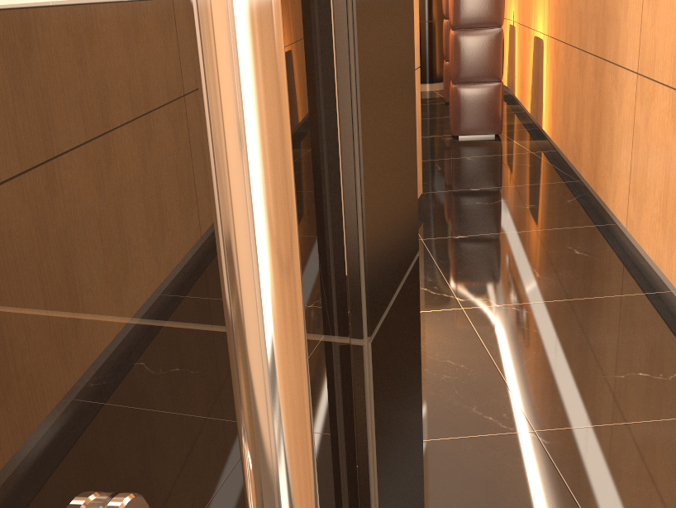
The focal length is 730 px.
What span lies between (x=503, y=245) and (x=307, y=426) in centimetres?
407

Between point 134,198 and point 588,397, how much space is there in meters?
2.62

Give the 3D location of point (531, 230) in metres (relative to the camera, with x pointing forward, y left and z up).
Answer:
(4.41, -1.15, 0.14)

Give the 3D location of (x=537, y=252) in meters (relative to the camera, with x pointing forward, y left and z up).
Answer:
(4.05, -1.09, 0.01)

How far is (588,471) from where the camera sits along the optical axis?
7.48 feet

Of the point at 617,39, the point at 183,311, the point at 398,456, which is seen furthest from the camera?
the point at 617,39

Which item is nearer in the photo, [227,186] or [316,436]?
[227,186]

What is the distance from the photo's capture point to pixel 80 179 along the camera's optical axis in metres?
0.24

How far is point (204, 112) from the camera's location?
0.20 metres

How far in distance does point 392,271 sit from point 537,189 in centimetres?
421

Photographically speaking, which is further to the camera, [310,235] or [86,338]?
[310,235]

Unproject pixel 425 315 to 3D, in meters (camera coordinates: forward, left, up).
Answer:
(3.38, -0.40, -0.28)

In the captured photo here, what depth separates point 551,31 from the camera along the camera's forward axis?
20.2ft

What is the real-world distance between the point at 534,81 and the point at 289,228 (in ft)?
24.3

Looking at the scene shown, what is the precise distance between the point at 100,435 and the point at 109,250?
7 centimetres

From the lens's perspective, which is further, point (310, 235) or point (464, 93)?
point (464, 93)

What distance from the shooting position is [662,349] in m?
2.97

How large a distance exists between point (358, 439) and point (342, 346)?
245 millimetres

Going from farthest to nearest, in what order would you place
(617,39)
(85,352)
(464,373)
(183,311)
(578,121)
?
(578,121), (617,39), (464,373), (183,311), (85,352)

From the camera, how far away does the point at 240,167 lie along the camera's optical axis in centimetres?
20

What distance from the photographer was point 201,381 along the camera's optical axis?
374 millimetres

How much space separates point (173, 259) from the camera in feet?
1.10

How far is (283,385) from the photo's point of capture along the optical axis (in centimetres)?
22
